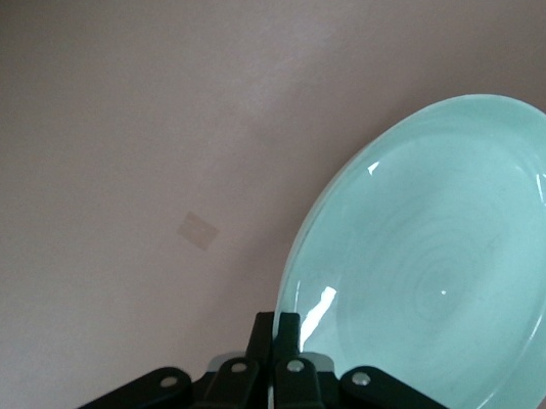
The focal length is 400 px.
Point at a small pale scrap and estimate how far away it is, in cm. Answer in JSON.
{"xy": [196, 230], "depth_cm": 32.7}
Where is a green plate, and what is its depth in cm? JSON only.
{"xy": [442, 264], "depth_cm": 16.9}
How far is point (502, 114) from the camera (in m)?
0.154
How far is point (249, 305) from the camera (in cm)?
34.2
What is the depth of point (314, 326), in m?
0.156
